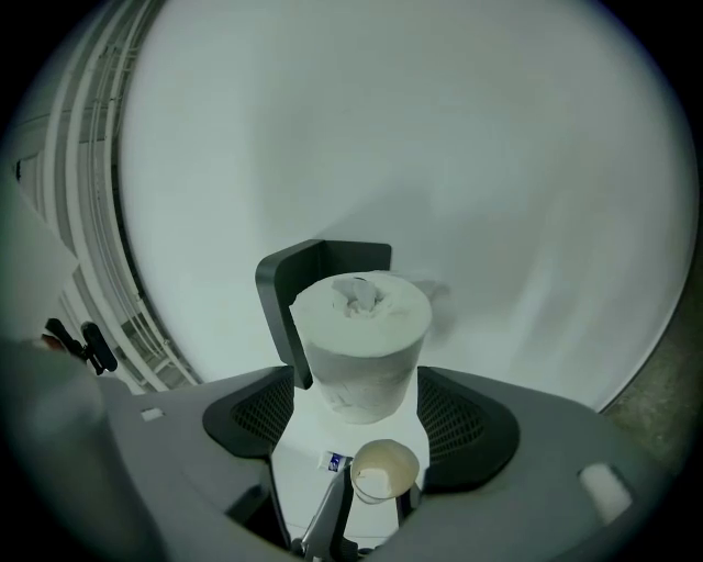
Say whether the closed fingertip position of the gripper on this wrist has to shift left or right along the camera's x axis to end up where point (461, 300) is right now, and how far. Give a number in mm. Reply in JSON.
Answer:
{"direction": "right", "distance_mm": 127}

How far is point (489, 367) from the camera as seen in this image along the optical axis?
0.191 m

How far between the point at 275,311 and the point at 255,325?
0.168 meters

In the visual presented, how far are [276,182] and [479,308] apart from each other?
0.866 feet

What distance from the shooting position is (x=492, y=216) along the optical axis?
121 millimetres

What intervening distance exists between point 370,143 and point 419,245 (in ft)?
0.337

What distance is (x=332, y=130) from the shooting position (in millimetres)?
120

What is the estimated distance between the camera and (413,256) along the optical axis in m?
0.154

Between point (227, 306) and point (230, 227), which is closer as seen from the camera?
point (230, 227)

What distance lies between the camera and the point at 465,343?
18.4 centimetres

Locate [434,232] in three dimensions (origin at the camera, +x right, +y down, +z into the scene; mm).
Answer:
(75, -44, 141)

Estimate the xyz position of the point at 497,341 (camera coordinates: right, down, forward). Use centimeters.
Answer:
(19.5, 8.4, 17.6)

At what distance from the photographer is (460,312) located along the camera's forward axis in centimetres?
17.0

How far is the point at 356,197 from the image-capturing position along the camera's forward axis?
0.468 feet

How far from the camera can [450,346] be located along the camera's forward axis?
0.621ft

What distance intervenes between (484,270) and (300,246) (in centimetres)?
18.3

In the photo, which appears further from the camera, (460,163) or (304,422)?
(304,422)

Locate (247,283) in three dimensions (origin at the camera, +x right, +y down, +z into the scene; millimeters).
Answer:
(-150, 5, 213)

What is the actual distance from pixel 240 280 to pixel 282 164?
16.9 cm

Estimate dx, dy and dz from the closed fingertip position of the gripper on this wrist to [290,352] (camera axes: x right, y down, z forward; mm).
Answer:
(-51, 14, 34)

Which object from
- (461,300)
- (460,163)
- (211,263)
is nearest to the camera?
(460,163)

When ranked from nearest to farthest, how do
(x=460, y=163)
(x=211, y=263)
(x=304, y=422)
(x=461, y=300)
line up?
(x=460, y=163), (x=461, y=300), (x=211, y=263), (x=304, y=422)

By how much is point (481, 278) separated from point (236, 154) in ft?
1.002

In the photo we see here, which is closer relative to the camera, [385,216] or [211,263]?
[385,216]

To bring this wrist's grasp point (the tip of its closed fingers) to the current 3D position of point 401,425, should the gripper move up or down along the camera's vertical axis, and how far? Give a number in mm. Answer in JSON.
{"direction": "down", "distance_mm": 281}

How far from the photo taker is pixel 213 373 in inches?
15.22

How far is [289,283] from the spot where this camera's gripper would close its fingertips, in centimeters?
6.9
